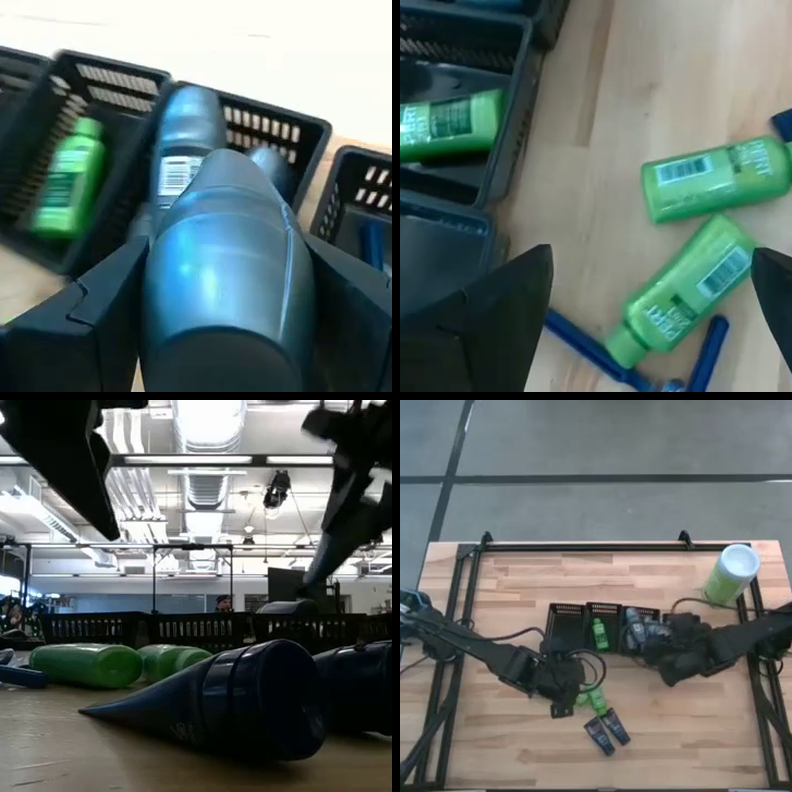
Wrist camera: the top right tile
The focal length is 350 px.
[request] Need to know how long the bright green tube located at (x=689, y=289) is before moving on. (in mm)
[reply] 99
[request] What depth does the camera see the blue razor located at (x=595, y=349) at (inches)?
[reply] 8.4
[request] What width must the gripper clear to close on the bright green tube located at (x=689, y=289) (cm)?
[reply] 3.4
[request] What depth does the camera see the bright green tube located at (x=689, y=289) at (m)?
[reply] 0.190
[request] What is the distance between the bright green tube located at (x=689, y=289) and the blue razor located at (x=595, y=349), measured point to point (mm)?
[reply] 71
